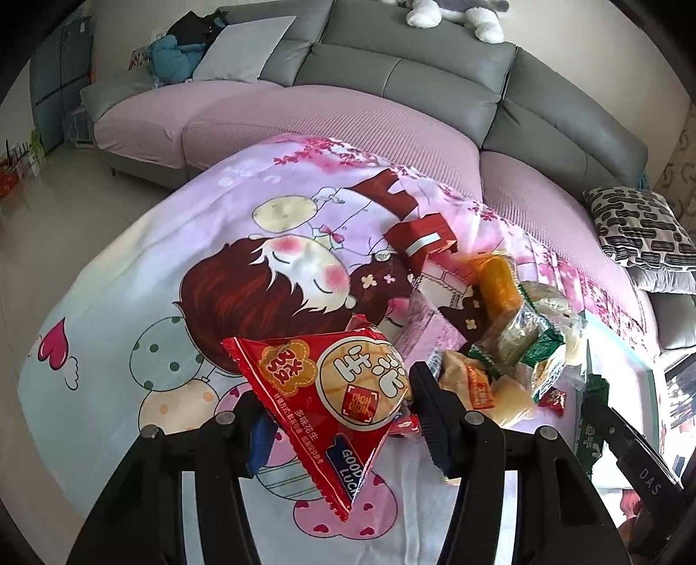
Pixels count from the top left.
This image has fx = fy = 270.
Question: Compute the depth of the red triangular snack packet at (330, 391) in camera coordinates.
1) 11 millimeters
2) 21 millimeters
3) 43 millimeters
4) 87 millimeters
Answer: 4) 87 millimeters

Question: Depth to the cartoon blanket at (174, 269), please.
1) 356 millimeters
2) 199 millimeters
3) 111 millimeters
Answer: 2) 199 millimeters

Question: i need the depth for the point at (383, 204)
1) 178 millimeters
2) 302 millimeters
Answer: 2) 302 millimeters

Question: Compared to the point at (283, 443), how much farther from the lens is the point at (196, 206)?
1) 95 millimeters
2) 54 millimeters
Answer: 1) 95 millimeters

